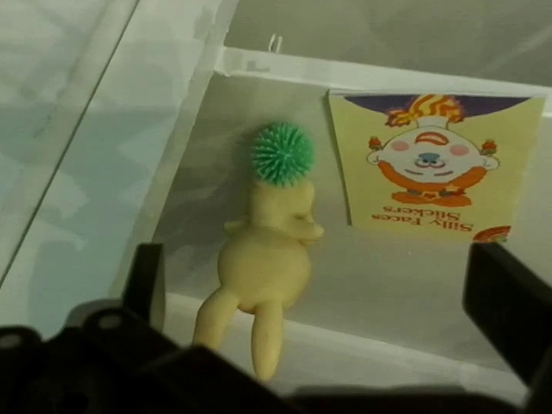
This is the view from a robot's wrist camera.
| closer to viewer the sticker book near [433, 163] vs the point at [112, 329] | the point at [112, 329] |
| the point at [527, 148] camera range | 318 millimetres |
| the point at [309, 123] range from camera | 343 millimetres |
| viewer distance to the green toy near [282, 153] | 334 millimetres |
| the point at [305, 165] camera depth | 338 millimetres |
